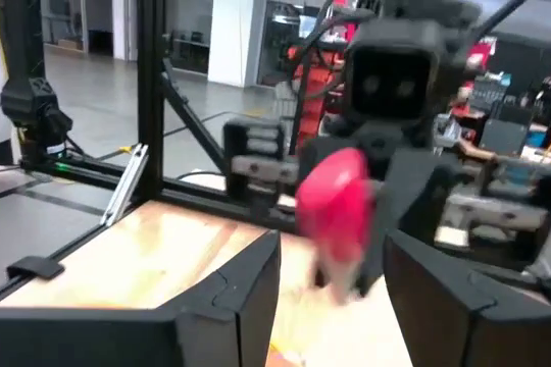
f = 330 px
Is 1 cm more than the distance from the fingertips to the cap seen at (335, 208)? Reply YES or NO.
NO
